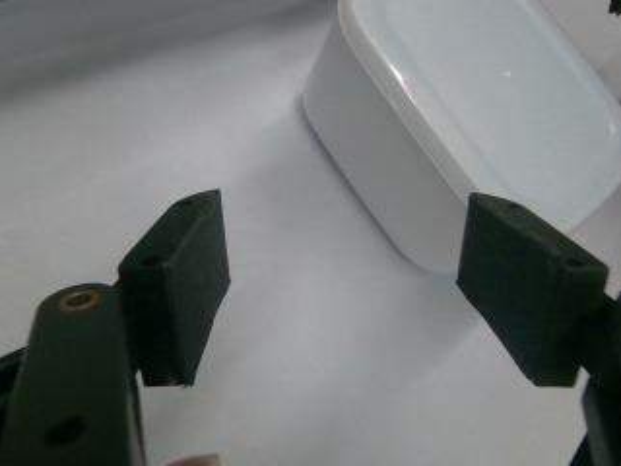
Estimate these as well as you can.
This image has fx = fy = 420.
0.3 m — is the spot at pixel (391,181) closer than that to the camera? yes
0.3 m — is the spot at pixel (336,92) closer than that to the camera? yes
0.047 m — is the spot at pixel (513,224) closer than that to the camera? no
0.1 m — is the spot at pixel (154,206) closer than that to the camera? no
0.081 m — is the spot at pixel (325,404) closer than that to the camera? no
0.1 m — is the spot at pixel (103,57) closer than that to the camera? no
